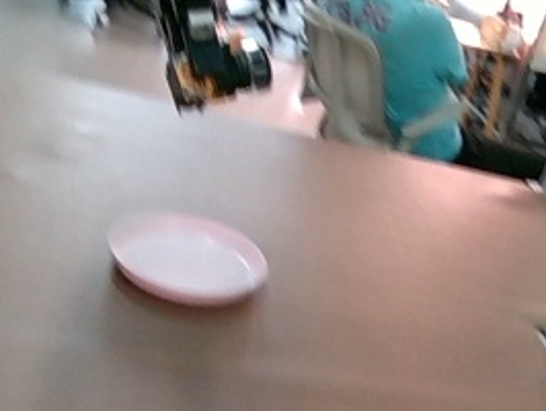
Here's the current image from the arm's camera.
> Depth reading at the point at (x=111, y=148), in cm?
Approx. 128.7 cm
> So how far away from us is the point at (x=239, y=218) in this picture, in cm?
Approx. 116.4 cm
> Find the depth of the point at (x=136, y=206). Use cm.
Approx. 112.0 cm
> What depth does the camera see the point at (x=419, y=370) at, in cm?
Approx. 89.5 cm
> Can you tell how far the point at (x=52, y=202) is from the camera, in cm?
Approx. 107.5 cm
> I'd like to know the distance between the point at (x=415, y=208) and the point at (x=52, y=202). Use cm.
Approx. 60.9 cm
